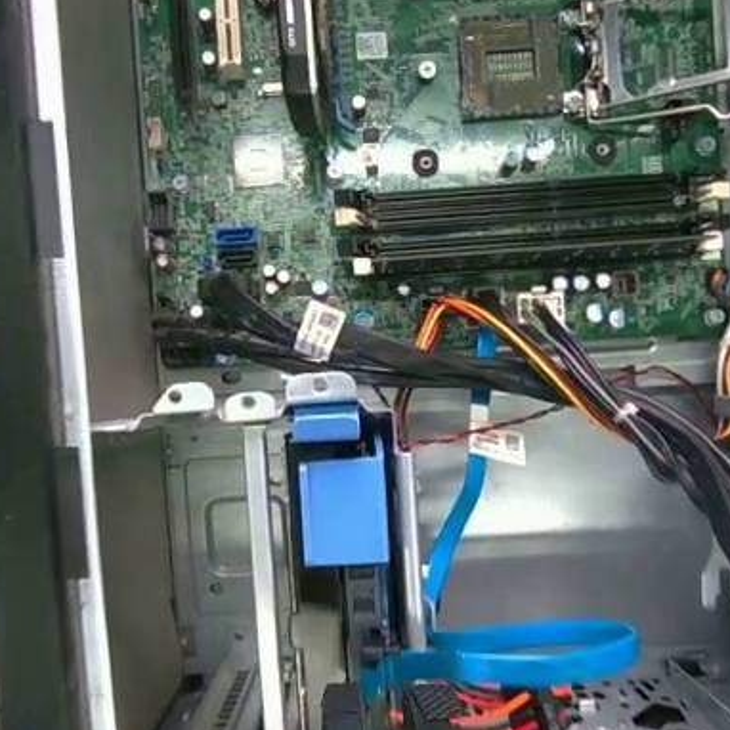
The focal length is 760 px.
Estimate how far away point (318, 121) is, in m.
0.284
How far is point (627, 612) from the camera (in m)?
0.345
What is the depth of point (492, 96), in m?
0.320
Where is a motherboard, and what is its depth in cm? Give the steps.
Location: (373, 142)
Endpoints: (144, 150), (721, 150)
Size in pixels = 721 - 144 = 577 px
True size ~ 24.5 cm
Distance = focal length * true size / size in pixels = 760 * 24.5 / 577 = 32.3 cm
